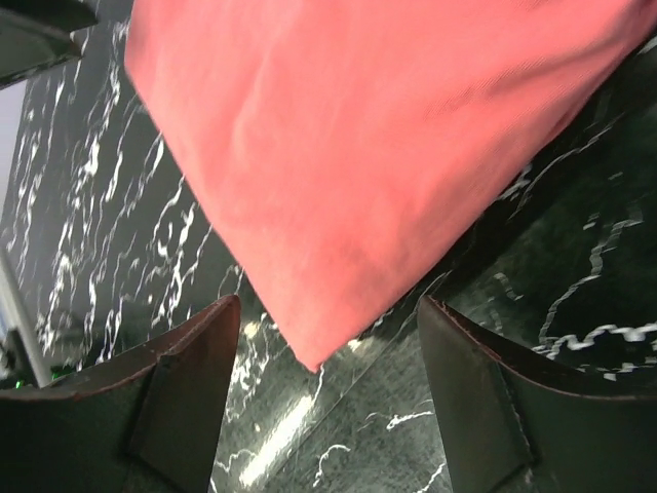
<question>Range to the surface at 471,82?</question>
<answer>5.2 inches</answer>
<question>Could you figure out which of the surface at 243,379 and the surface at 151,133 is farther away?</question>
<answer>The surface at 151,133</answer>
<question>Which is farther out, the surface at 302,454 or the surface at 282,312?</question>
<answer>The surface at 302,454</answer>
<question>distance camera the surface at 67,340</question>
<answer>18.5 inches</answer>
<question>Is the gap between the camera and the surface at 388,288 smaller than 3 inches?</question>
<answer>No</answer>
